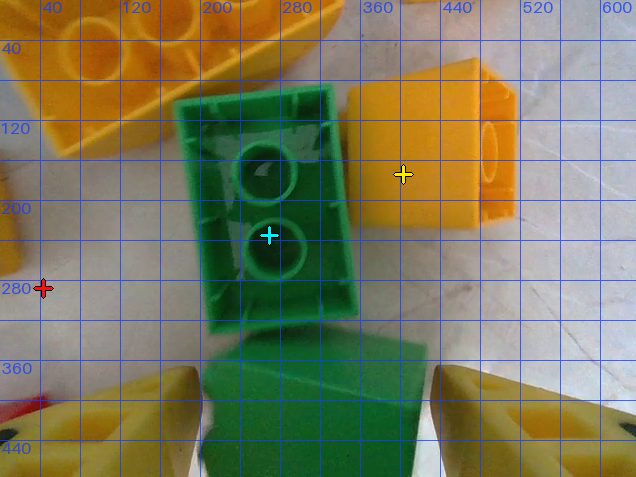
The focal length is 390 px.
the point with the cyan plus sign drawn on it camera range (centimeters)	8.8
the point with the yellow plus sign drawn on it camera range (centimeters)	8.1
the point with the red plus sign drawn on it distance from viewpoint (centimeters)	10.0
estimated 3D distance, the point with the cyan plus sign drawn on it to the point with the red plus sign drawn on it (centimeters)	6.3
